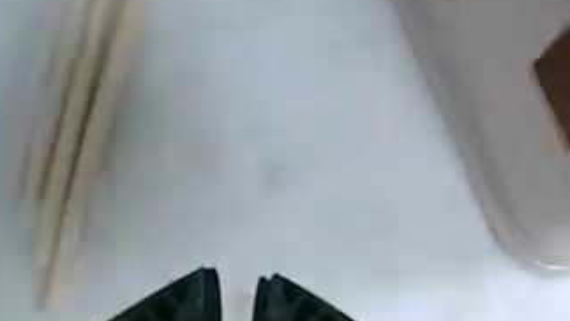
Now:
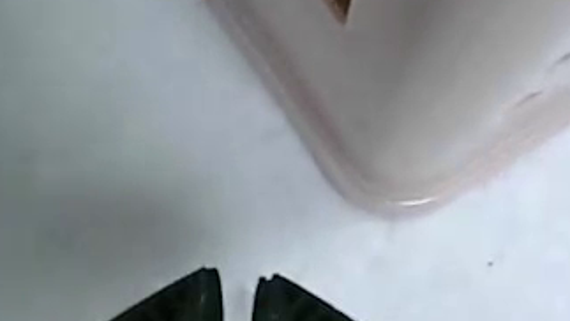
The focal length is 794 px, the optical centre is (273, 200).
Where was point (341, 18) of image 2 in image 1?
[567, 149]
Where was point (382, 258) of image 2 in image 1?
[524, 306]
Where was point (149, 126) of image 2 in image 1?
[360, 162]
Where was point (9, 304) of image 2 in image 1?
[235, 280]
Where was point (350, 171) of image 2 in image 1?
[515, 234]
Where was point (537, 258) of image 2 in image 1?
out of view
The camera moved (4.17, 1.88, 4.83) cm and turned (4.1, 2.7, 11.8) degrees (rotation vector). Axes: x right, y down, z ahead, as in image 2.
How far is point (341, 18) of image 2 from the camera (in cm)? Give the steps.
In image 1: (567, 149)
Lens distortion: small
Without the rotation = (567, 149) rotated by (-4.1, -2.7, -11.8) degrees = (514, 152)
Parallax in x = 514 − 341 = 173 px
Pixels from centre = 514 − 273 = 241 px
Depth = (focal length × move right − pixels from centre × move ahead) ÷ parallax = (794 × 4.17 − 241 × 4.83) ÷ 173 = (3310.98 − 1164.03) ÷ 173 = 2146.95 ÷ 173 = 12.4 cm
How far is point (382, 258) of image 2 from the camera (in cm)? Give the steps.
In image 1: (524, 306)
Lens distortion: small
Without the rotation = (524, 306) rotated by (-4.1, -2.7, -11.8) degrees = (508, 312)
Parallax in x = 508 − 382 = 126 px
Pixels from centre = 508 − 273 = 235 px
Depth = (focal length × move right − pixels from centre × move ahead) ÷ parallax = (794 × 4.17 − 235 × 4.83) ÷ 126 = (3310.98 − 1135.05) ÷ 126 = 2175.93 ÷ 126 = 17.3 cm
